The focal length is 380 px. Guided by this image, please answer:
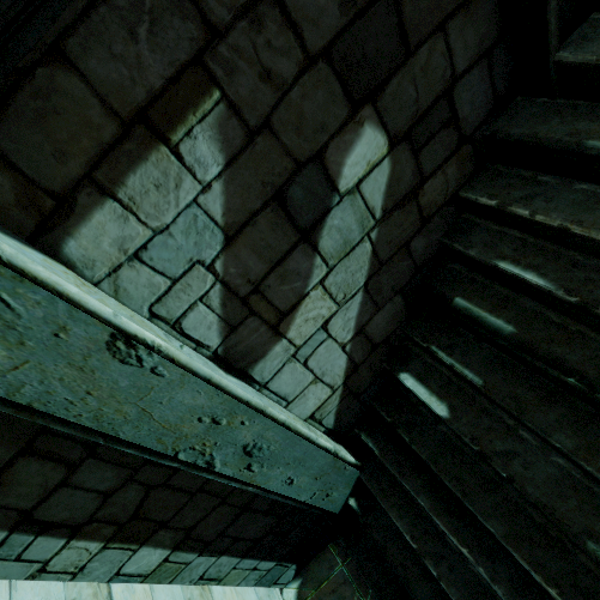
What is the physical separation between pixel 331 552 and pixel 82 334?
145 inches

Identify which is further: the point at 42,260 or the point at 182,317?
the point at 182,317

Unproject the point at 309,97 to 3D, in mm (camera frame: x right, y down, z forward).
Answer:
(46, -983, 1979)

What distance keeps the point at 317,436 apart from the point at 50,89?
2755 mm

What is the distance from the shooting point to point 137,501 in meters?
2.64

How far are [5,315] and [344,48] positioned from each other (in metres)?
1.92

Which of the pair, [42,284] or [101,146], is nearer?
[42,284]

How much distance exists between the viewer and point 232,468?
103 inches

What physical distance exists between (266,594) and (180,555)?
1.24 m

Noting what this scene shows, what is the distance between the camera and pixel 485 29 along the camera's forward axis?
232 centimetres

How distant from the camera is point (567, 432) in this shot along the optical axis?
7.26ft

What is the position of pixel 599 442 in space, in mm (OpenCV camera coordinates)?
(1683, 806, 2104)

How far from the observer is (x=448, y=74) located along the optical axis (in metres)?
2.34

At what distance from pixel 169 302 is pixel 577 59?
102 inches

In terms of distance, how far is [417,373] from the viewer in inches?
124

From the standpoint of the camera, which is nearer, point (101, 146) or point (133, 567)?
point (101, 146)

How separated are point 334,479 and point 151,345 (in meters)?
2.39

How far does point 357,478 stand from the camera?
3656mm

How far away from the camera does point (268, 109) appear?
1.91m

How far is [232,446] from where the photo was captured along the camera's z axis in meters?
2.52

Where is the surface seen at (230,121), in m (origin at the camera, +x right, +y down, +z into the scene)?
(-0.32, -0.81, 1.84)

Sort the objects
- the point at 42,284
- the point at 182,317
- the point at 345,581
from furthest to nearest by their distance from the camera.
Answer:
the point at 345,581 > the point at 182,317 > the point at 42,284

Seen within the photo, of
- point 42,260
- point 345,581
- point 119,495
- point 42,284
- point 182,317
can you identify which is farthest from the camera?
point 345,581
